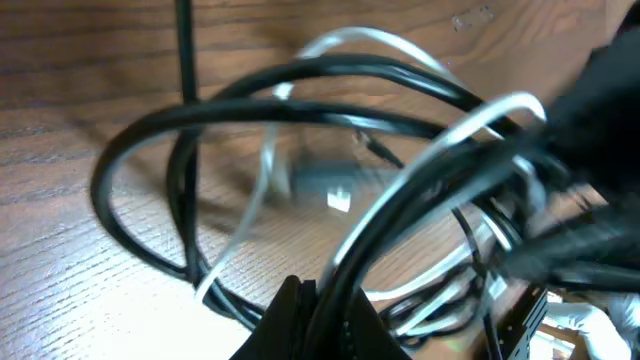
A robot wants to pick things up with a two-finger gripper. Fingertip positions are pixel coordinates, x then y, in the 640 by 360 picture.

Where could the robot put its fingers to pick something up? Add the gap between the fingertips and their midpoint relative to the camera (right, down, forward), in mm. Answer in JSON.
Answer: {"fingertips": [[180, 235], [252, 274]], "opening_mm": 52, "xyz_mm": [-59, 43, 185]}

